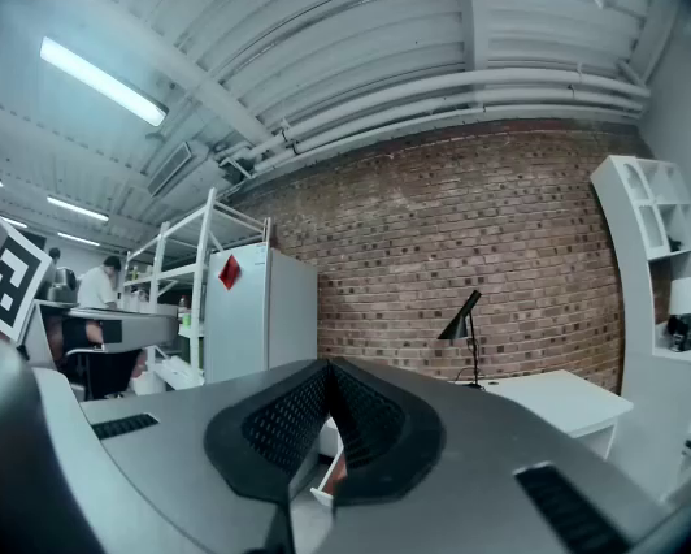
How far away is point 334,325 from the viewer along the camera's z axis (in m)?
1.316

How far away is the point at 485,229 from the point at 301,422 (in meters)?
1.326

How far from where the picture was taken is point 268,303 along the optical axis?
86.7 cm

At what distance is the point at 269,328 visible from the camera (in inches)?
34.38

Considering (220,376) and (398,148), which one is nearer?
(220,376)

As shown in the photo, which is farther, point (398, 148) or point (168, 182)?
point (168, 182)

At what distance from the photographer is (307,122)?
1130mm

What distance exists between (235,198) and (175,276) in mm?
1200

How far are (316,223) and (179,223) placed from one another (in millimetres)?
1125

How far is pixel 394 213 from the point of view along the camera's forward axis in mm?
1257

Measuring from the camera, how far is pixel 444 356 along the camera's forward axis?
3.416 ft

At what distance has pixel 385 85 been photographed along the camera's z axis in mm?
1088

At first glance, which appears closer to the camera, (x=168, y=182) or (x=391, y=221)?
(x=391, y=221)

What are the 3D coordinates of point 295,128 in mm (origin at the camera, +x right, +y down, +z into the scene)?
(-354, -1069, 1163)

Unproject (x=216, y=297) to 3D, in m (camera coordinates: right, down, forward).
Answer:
(-0.704, 0.121, 0.958)

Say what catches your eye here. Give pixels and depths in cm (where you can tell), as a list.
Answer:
- desk (559, 398)
- open drawer (334, 481)
- lamp (461, 317): 88.6 cm

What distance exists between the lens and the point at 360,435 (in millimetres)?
82

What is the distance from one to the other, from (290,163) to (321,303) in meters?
1.283
